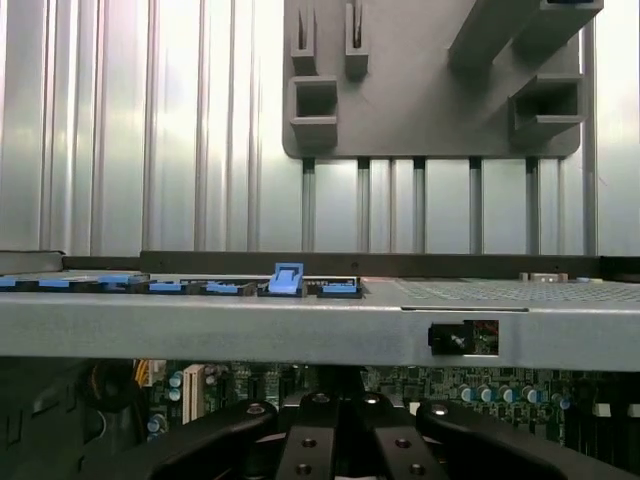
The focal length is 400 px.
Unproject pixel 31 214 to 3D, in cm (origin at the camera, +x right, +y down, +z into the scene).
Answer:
(-21.6, -2.3, 29.2)

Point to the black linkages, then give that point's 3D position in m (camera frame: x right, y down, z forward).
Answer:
(330, 440), at (0.002, 0.043, 0.086)

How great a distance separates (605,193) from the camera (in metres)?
0.275

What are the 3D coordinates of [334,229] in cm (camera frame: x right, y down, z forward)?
(1.1, -1.1, 28.3)

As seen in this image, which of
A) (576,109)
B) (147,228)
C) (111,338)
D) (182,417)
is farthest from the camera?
(147,228)

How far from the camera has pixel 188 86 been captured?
0.953ft

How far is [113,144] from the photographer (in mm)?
292

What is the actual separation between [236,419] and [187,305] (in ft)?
0.119

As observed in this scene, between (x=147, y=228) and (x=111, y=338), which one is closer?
(x=111, y=338)

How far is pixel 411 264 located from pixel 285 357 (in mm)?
171

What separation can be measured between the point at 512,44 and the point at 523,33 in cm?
1.3

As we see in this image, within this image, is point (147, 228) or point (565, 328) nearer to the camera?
point (565, 328)

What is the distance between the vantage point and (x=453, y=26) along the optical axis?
0.911ft

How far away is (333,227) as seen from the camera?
28.3cm

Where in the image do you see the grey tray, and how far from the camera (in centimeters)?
(429, 70), 27.8 centimeters

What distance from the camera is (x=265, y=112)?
11.31 inches

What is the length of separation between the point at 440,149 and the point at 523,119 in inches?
2.24

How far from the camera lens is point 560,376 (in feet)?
0.826

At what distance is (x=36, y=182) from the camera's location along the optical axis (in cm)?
29.3
